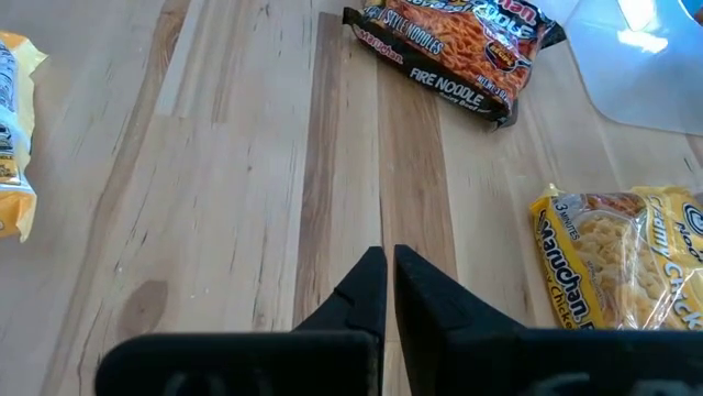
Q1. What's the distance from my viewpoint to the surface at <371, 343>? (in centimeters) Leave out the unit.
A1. 3.6

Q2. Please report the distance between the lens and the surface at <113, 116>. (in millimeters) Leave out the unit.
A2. 194

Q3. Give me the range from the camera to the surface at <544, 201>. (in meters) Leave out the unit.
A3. 0.210

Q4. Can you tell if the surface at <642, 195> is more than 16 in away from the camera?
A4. no

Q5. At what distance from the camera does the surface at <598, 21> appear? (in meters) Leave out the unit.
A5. 0.344

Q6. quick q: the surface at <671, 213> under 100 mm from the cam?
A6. no

